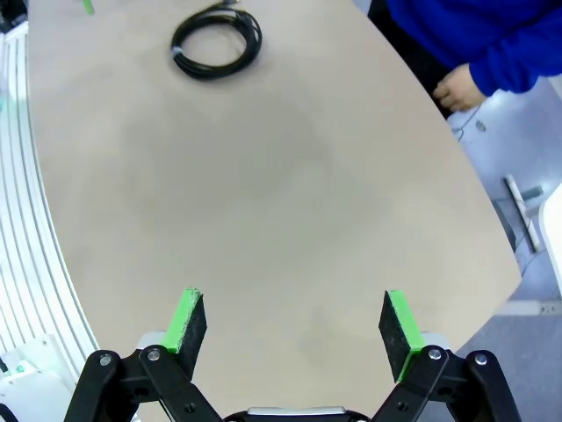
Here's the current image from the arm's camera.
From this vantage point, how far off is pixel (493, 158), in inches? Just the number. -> 62.4
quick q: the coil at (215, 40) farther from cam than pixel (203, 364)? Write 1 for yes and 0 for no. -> 1
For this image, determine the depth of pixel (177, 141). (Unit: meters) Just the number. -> 0.393
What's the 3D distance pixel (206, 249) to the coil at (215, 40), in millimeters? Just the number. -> 321
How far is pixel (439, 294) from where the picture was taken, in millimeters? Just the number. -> 401
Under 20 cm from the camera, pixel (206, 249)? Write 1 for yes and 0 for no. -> 0
